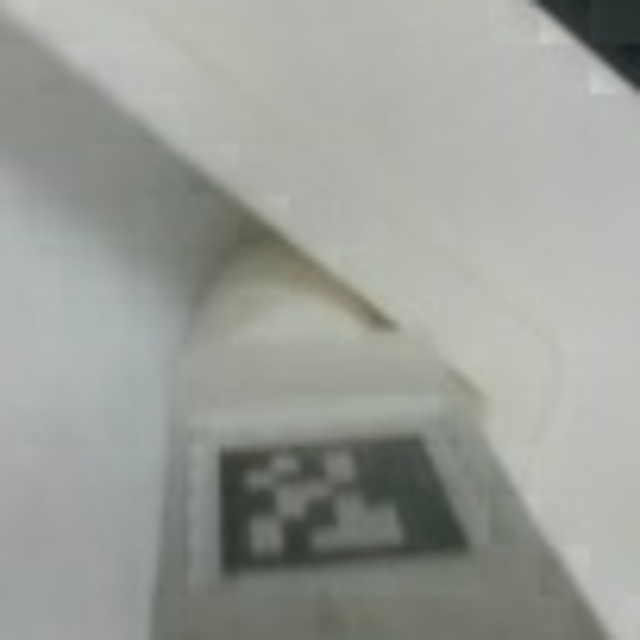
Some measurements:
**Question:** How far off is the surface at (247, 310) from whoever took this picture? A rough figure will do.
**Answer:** 0.13 meters

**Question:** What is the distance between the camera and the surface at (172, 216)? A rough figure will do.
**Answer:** 0.15 meters

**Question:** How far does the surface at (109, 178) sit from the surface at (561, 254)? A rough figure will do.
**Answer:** 0.06 meters

